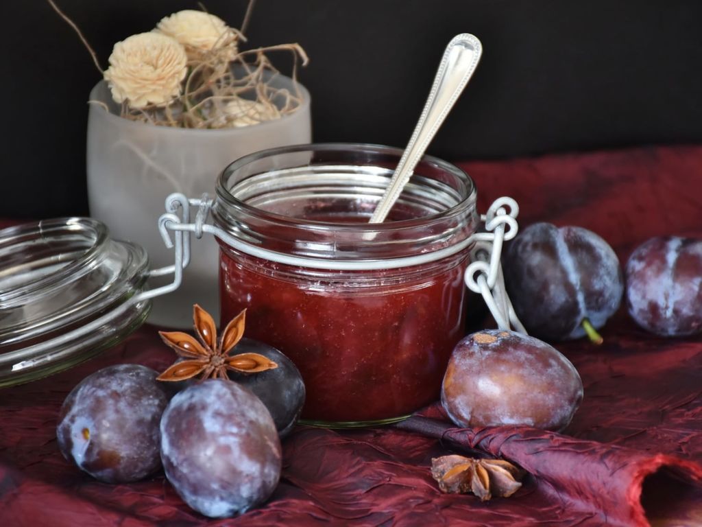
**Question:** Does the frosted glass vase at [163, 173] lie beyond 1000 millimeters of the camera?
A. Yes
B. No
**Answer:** B. No

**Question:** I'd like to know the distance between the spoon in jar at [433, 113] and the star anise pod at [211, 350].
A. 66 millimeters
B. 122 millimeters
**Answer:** B. 122 millimeters

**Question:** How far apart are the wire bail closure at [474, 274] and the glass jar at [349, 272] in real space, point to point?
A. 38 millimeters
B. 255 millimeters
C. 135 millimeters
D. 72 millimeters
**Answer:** D. 72 millimeters

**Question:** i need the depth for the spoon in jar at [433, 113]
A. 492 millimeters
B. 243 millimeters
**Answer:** A. 492 millimeters

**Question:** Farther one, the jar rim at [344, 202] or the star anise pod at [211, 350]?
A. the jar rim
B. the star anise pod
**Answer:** A. the jar rim

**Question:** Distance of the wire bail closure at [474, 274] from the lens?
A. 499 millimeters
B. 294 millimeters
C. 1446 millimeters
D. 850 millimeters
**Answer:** A. 499 millimeters

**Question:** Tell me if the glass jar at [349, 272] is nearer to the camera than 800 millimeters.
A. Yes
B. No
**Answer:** A. Yes

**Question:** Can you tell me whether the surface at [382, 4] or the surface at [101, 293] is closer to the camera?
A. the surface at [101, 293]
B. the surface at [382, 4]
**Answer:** A. the surface at [101, 293]

